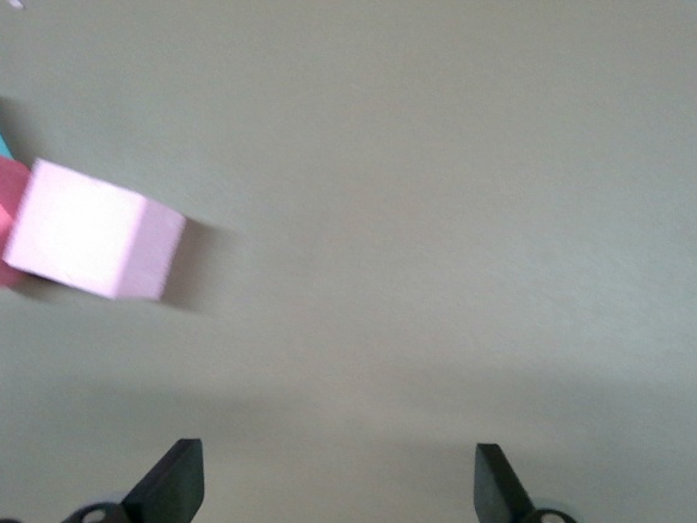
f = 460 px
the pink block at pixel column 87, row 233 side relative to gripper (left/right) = Left
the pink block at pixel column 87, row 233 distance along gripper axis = 9.6 centimeters
